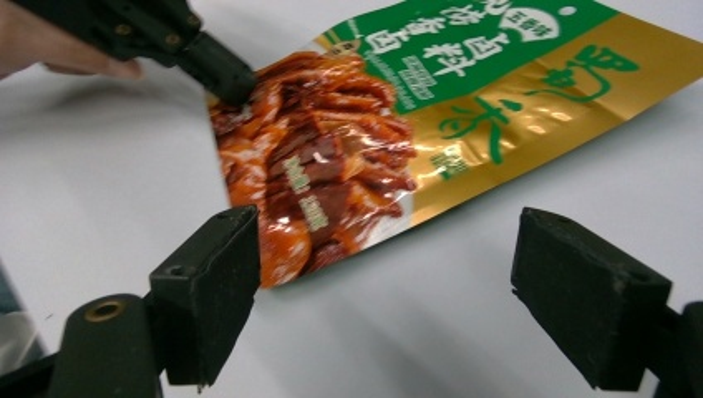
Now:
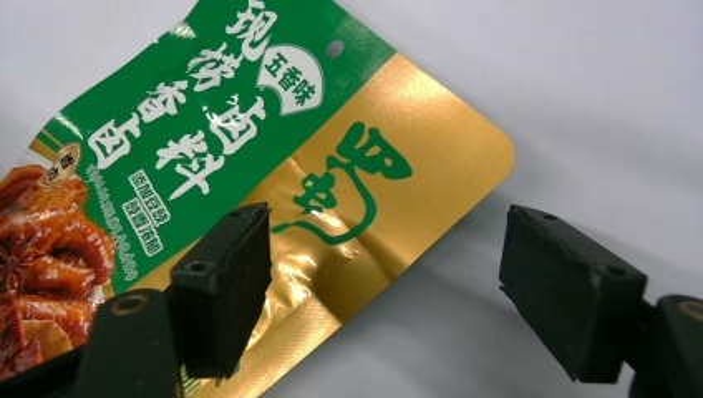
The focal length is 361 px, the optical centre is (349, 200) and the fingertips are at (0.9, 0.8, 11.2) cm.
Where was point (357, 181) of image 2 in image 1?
[593, 72]
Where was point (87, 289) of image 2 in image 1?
[376, 108]
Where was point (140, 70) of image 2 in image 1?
[402, 10]
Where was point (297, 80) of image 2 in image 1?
[535, 25]
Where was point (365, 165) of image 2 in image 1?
[599, 64]
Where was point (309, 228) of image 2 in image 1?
[556, 93]
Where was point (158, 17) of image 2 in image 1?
out of view
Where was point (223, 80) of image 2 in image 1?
[470, 23]
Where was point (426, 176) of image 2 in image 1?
[652, 69]
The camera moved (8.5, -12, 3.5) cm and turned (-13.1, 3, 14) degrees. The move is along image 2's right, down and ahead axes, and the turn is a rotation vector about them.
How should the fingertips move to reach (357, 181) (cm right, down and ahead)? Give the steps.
Match in image 1: (593, 72)
Lens distortion: small
With the camera's turn undone = (593, 72) rotated by (13.1, -3, -14) degrees = (545, -86)
Disparity in y = -86 - 181 = -267 px
Pixels from centre = -86 - 200 = -286 px
Depth = (focal length * move down - pixels from centre * move ahead) / disparity = (361 * (-12) - (-286) * 3.5) / (-267) = (-4332 - (-1001)) / (-267) = -3331 / (-267) = 12.5 cm
Right of the camera = (x - centre x) * depth / focal length = (357 - 349) * 12.5 / 361 = 0.3 cm
Down from the camera = (y - centre y) * depth / focal length = (181 - 200) * 12.5 / 361 = -0.7 cm
From the fingertips = (right, down, depth) - fingertips = (0.3, -0.7, 12.5) - (0.9, 0.8, 11.2) = (-0.6, -1.5, 1.3) cm
Would closing now pinch that exact spot? no
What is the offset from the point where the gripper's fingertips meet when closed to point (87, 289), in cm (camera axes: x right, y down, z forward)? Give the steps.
Match in image 1: (376, 108)
Lens distortion: small
With the camera's turn undone = (376, 108) rotated by (13.1, -3, -14) degrees = (323, 12)
Disparity in y = 12 - 289 = -277 px
Pixels from centre = 12 - 200 = -188 px
Depth = (focal length * move down - pixels from centre * move ahead) / disparity = (361 * (-12) - (-188) * 3.5) / (-277) = (-4332 - (-658)) / (-277) = -3674 / (-277) = 13.3 cm
Right of the camera = (x - centre x) * depth / focal length = (87 - 349) * 13.3 / 361 = -9.7 cm
Down from the camera = (y - centre y) * depth / focal length = (289 - 200) * 13.3 / 361 = 3.3 cm
From the fingertips = (right, down, depth) - fingertips = (-9.7, 3.3, 13.3) - (0.9, 0.8, 11.2) = (-10.6, 2.5, 2.1) cm
Would closing now pinch that exact spot? no
